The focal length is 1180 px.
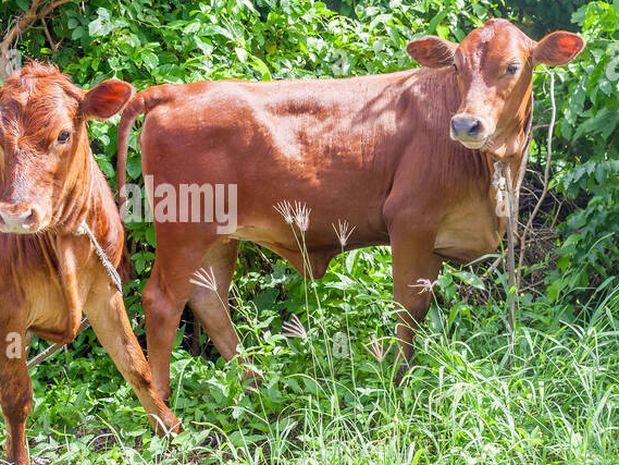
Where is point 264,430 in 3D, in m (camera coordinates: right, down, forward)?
(-0.22, 0.97, 5.82)

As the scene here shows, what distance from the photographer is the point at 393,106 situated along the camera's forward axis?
6.03 metres

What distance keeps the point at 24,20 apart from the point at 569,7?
14.9 ft

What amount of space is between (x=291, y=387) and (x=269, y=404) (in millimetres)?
197

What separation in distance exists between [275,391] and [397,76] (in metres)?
1.73

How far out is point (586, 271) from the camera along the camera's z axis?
687 cm

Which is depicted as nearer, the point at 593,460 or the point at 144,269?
the point at 593,460

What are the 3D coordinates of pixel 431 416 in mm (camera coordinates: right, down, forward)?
(526, 802, 5239)

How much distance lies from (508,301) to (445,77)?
115 centimetres

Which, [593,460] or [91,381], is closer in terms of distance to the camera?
[593,460]

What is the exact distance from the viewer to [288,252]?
240 inches

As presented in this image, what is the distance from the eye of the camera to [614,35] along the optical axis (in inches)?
280

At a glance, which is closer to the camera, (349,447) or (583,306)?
(349,447)

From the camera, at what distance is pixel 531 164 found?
8233 millimetres

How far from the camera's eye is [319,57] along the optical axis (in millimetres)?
7335

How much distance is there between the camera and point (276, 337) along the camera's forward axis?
608cm

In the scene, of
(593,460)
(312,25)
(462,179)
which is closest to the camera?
(593,460)

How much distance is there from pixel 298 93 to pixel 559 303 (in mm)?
1954

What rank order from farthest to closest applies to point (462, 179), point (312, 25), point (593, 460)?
point (312, 25) > point (462, 179) > point (593, 460)

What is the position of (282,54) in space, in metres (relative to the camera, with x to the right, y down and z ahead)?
(-0.17, -1.06, 7.14)

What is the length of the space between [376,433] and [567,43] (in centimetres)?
202

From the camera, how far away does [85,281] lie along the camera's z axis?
17.0ft

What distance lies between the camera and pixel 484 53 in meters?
5.60
